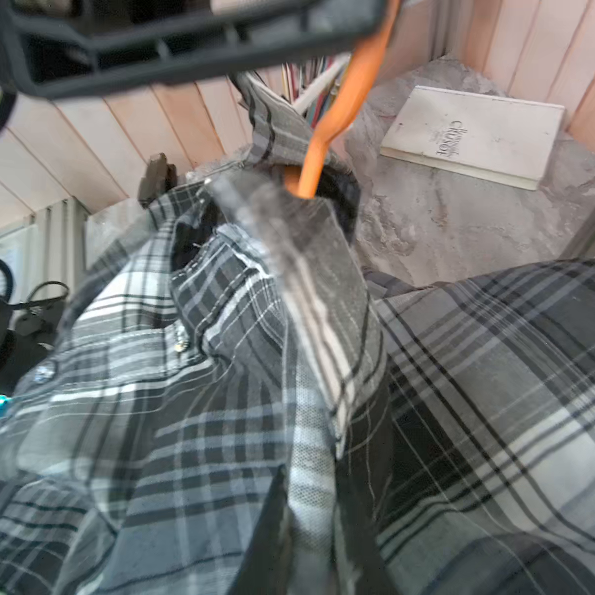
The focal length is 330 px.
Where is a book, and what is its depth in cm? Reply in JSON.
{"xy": [474, 136], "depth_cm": 48.0}
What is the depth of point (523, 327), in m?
0.156
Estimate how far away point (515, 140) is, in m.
0.462
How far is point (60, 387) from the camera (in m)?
0.167
